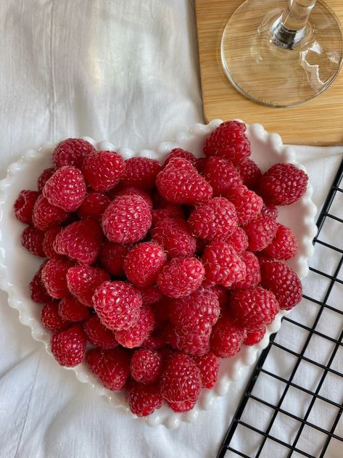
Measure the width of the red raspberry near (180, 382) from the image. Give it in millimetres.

19 mm

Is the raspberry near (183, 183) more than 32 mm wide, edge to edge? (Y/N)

N

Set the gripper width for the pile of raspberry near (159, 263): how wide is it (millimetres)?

140 mm

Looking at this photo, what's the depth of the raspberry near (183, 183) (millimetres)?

354 mm

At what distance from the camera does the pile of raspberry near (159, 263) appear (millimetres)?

344 mm

